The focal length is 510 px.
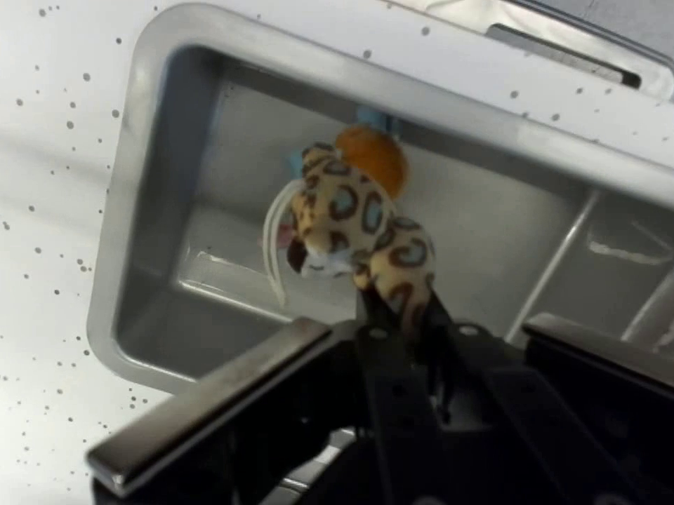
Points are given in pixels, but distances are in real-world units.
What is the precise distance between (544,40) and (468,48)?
0.145 meters

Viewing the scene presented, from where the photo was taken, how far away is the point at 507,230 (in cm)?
29.3

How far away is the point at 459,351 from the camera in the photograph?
0.120 meters

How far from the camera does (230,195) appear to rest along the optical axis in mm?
297

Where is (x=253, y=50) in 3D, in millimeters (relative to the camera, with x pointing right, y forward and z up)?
(-32, 197, 78)

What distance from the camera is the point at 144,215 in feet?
0.795

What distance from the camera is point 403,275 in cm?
14.7

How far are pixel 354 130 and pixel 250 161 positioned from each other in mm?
64

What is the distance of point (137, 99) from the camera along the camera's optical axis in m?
0.209

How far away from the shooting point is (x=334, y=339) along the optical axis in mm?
124

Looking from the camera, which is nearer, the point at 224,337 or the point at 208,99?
the point at 208,99

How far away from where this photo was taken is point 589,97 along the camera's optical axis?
0.199 m

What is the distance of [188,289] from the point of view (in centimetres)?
32.1

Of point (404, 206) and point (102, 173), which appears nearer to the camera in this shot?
point (102, 173)

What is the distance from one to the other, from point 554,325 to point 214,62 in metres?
0.201

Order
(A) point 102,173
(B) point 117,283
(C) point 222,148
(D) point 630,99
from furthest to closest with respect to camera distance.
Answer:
(C) point 222,148 → (B) point 117,283 → (A) point 102,173 → (D) point 630,99

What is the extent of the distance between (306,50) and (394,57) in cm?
3.4

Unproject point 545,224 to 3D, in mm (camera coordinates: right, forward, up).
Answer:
(115, 290, 16)

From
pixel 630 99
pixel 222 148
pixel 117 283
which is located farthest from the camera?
pixel 222 148

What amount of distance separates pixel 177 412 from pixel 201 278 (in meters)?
0.233

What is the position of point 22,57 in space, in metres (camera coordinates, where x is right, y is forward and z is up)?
(-0.129, 0.204, 0.080)

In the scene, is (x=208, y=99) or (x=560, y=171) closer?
(x=560, y=171)

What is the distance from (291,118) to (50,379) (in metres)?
0.193
